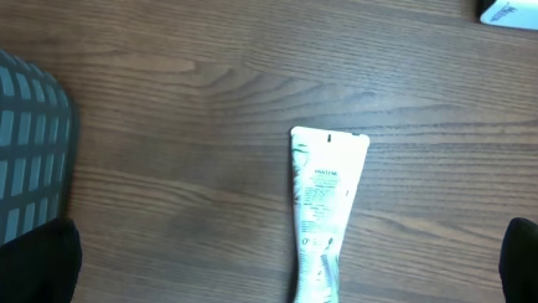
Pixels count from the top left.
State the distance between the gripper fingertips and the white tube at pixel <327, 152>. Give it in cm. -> 30.1
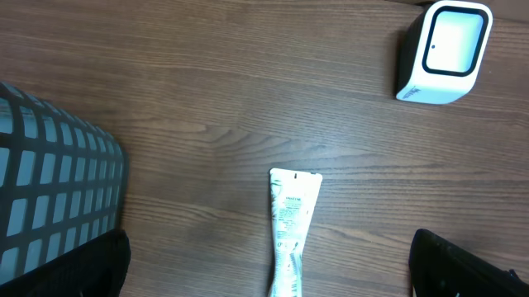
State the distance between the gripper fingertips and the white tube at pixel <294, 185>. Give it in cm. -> 30.1
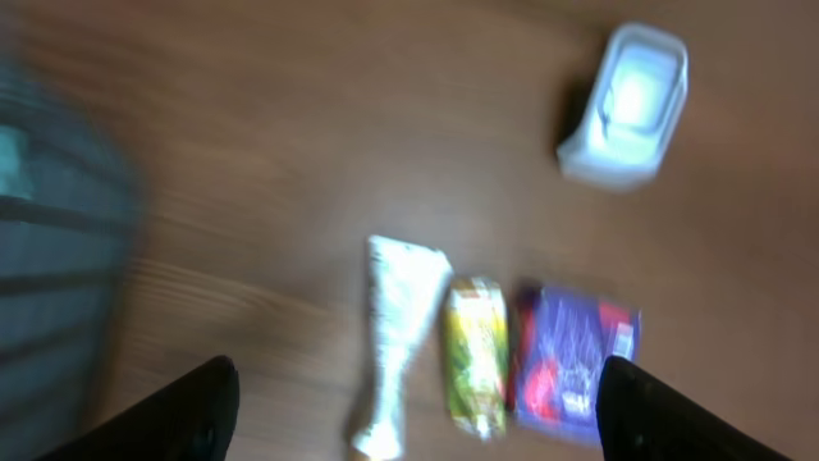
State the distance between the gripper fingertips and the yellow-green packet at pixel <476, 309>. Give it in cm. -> 30.0
